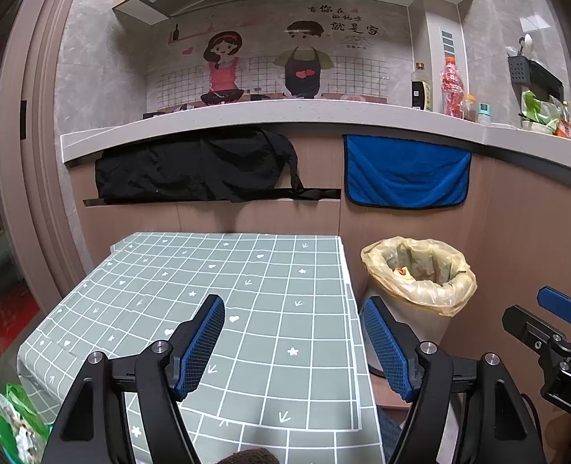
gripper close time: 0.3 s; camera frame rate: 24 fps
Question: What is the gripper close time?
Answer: 0.3 s

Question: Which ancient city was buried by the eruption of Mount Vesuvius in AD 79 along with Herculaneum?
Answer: Pompeii

Question: How far back from the lens is the blue towel at (406, 172)?
Answer: Approx. 517 mm.

Question: Is the point at (415, 100) nearer to the camera than the green checked tablecloth at (253, 302), or the other way round?
Answer: The green checked tablecloth at (253, 302).

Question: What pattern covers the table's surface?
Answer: a grid of white lines with small motifs

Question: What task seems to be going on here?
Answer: unclear; perhaps tidying or handling cloths

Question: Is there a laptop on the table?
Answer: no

Question: Estimate how far from the lens the kitchen counter at (292, 113) is.
Answer: Approx. 481 mm.

